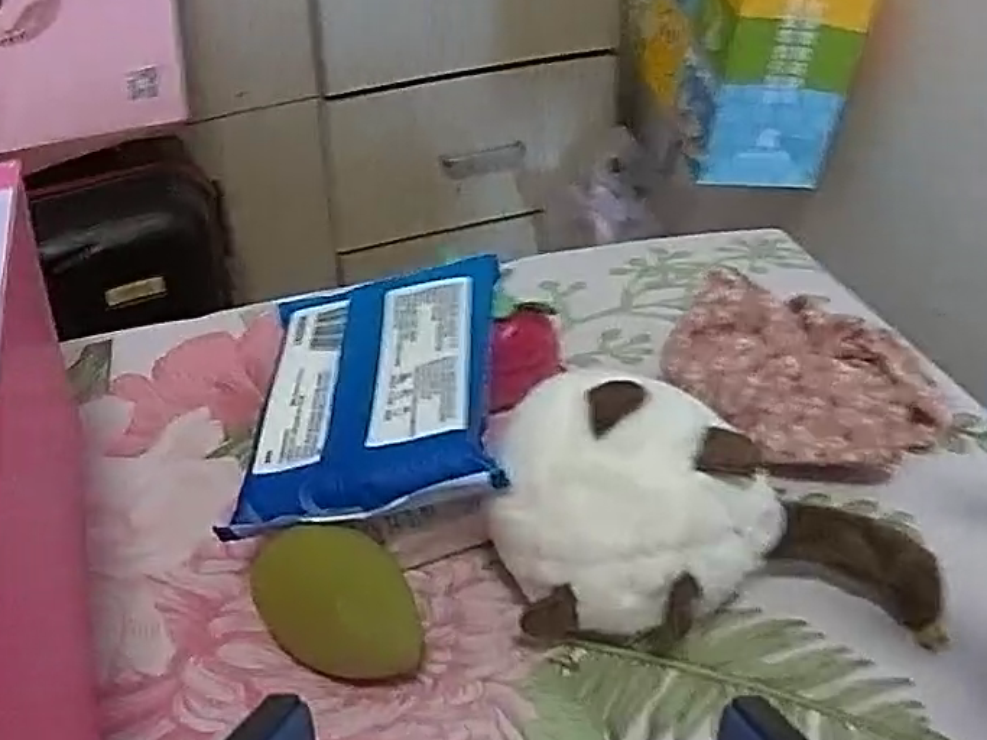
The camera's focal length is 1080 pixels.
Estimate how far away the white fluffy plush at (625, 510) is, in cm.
31.1
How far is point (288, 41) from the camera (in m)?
1.024
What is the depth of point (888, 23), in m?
0.729
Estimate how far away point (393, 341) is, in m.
0.366
